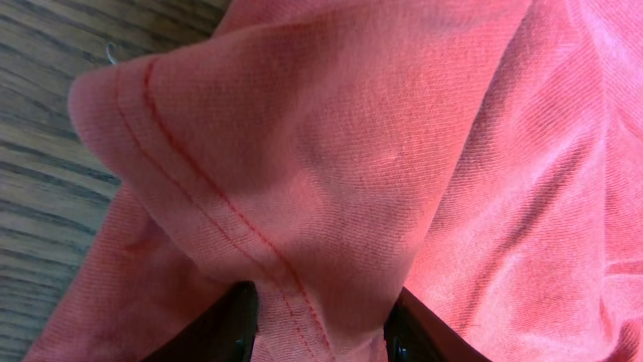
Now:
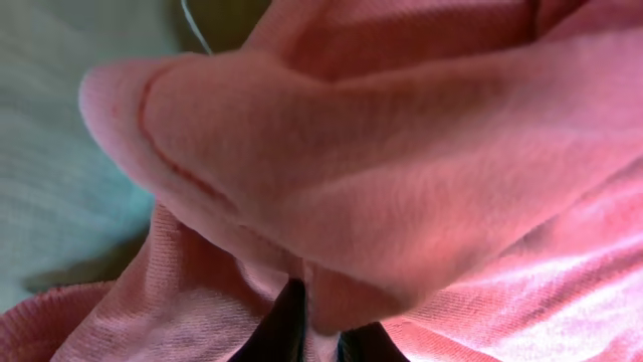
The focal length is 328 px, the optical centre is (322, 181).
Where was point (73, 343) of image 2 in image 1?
out of view
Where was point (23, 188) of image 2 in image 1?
out of view
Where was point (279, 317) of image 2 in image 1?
on the gripper
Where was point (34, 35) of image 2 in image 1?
out of view
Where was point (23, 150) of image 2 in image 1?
out of view
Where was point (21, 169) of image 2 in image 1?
out of view
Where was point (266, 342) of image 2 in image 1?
on the gripper
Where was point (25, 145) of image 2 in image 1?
out of view
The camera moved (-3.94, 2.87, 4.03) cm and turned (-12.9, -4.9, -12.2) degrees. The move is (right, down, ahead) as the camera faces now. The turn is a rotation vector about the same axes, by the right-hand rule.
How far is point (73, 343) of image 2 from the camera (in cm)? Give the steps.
Match in image 1: out of view, so can't triangulate
Depth ≈ 9.6 cm
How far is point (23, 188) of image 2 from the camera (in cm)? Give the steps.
Match in image 1: out of view, so can't triangulate
Depth ≈ 7.7 cm
